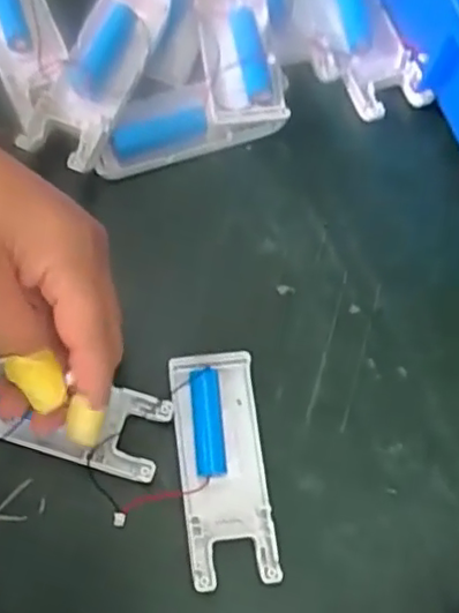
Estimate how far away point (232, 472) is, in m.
0.314
